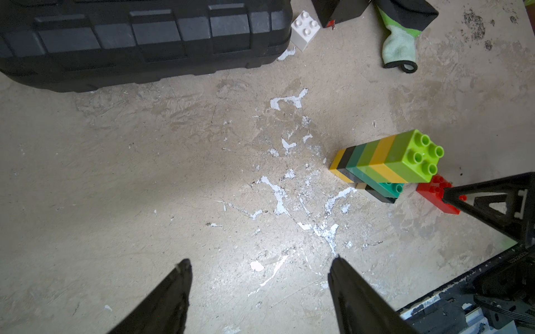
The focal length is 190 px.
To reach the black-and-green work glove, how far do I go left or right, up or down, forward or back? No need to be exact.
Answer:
right 22 centimetres, then up 15 centimetres, then forward 29 centimetres
